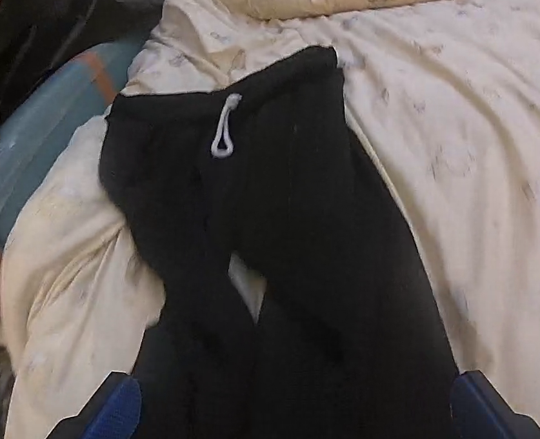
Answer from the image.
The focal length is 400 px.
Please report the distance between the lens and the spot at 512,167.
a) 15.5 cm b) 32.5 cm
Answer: b
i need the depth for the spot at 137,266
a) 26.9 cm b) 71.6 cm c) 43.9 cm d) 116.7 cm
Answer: c
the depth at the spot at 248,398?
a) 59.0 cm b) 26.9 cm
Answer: b
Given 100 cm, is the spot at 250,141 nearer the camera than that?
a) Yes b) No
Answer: a
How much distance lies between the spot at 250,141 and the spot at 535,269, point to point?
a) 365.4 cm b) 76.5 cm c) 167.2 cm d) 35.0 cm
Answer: d
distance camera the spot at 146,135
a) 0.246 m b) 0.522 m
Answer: b
